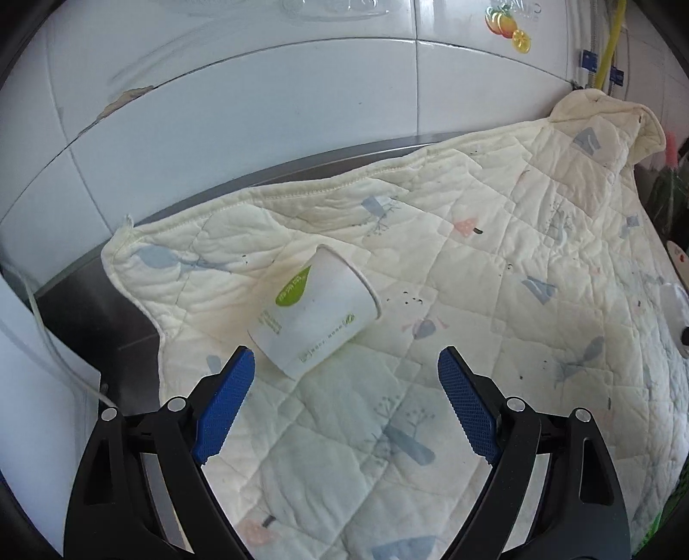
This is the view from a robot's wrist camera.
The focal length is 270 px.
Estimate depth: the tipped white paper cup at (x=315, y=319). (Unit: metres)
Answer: 0.168 metres
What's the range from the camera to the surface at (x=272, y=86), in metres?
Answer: 0.163 metres
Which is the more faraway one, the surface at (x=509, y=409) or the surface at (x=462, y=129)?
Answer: the surface at (x=462, y=129)
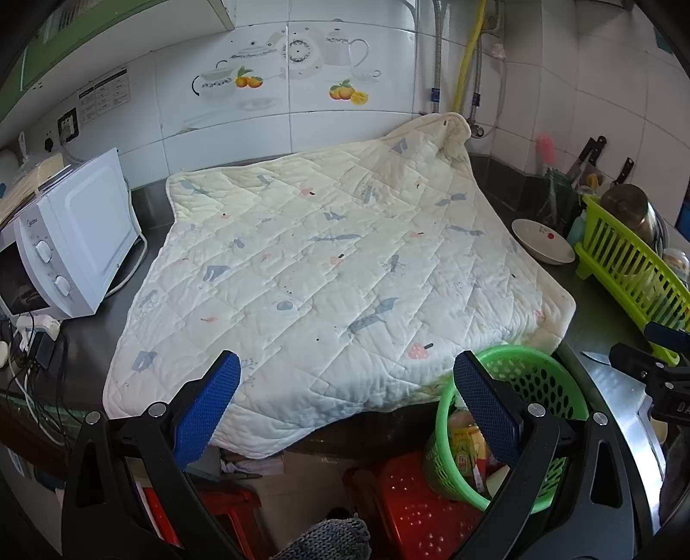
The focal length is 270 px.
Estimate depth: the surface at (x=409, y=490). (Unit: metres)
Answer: 0.383 metres
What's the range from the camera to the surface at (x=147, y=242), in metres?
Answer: 0.510 metres
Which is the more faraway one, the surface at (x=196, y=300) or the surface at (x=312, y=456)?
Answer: the surface at (x=312, y=456)
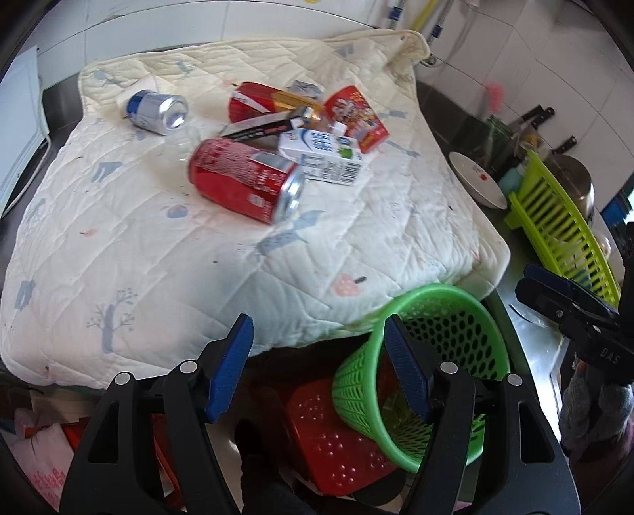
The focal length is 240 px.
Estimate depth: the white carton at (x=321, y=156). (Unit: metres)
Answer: 0.274 metres
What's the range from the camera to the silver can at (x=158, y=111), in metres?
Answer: 0.238 metres
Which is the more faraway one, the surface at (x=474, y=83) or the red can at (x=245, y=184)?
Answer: the surface at (x=474, y=83)
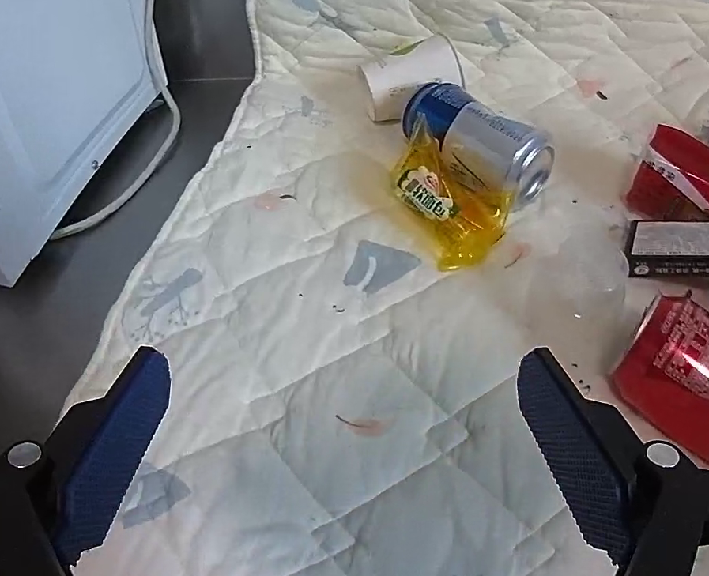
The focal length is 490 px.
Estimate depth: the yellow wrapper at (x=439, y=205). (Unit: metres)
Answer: 0.296 metres
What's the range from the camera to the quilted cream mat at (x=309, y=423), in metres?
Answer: 0.248 metres
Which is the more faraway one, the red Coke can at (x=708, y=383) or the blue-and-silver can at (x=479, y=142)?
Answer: the blue-and-silver can
